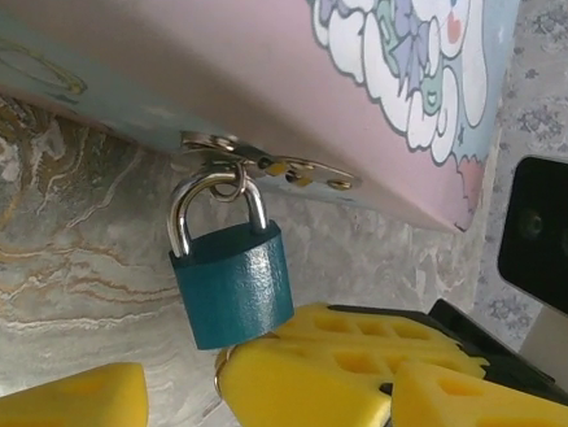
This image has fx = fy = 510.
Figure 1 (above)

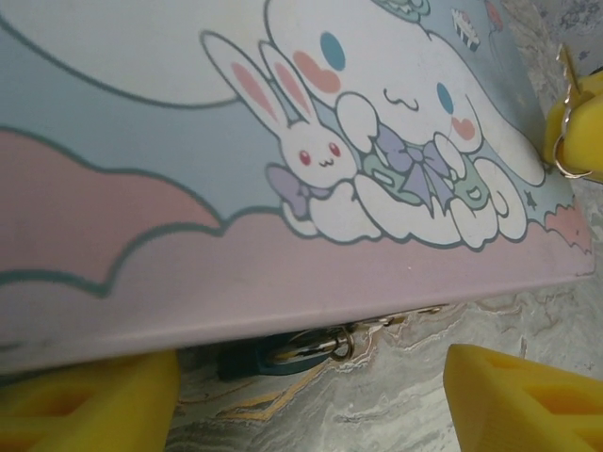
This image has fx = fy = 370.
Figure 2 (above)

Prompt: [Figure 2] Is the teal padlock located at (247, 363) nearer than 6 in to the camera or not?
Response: yes

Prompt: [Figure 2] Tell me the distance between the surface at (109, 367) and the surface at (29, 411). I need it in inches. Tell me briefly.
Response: It's about 0.6 in.

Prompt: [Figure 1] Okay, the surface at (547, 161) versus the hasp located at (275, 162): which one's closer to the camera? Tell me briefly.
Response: the hasp located at (275, 162)

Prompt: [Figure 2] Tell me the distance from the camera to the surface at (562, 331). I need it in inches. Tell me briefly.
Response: Maybe 9.9 in.

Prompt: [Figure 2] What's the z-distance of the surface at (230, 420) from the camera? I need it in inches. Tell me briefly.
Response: Somewhere near 4.2 in.

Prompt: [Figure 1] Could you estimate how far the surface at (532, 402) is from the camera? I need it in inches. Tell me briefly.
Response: It's about 3.0 in away.

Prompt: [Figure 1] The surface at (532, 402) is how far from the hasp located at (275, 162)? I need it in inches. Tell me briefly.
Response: Best guess: 2.3 in.

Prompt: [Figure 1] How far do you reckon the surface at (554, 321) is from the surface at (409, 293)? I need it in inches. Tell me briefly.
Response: approx 9.2 in

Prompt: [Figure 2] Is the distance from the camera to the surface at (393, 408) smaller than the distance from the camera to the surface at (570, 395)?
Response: no

